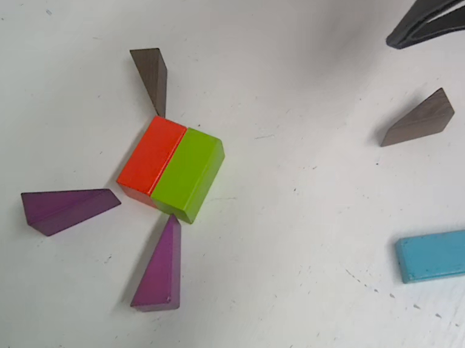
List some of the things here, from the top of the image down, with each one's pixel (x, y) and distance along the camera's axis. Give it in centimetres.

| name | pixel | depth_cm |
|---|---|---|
| brown triangular block | [150, 63] | 35.9 |
| brown triangular block | [433, 115] | 33.6 |
| orange rectangular block | [147, 164] | 31.0 |
| green block | [183, 186] | 30.3 |
| purple triangular block | [50, 213] | 29.5 |
| purple triangular block | [159, 287] | 27.2 |

